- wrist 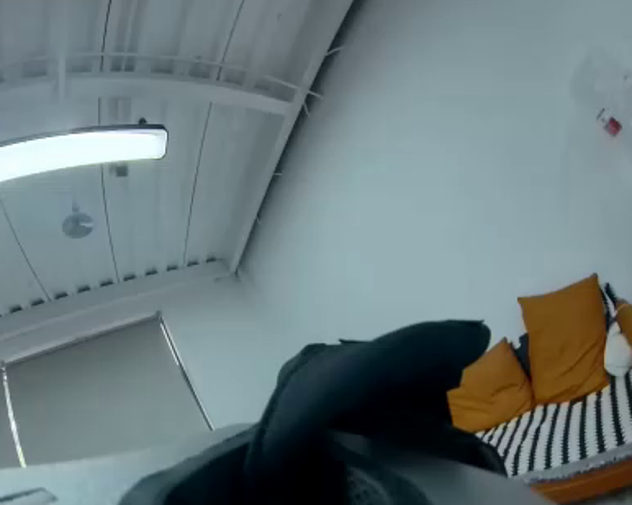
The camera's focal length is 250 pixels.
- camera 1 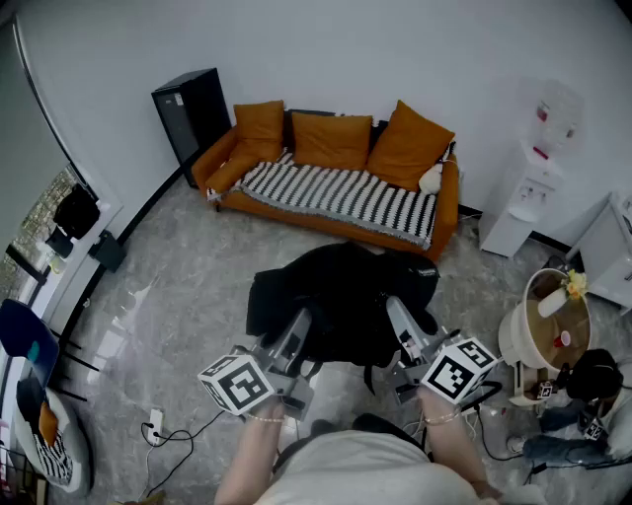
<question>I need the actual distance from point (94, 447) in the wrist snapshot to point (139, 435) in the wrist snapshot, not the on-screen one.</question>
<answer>approx. 0.45 m</answer>
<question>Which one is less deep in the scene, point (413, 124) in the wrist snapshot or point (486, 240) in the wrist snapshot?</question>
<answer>point (486, 240) in the wrist snapshot</answer>
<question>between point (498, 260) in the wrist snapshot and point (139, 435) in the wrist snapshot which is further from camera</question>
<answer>point (139, 435) in the wrist snapshot</answer>
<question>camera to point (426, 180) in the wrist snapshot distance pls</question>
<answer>approx. 1.45 m</answer>
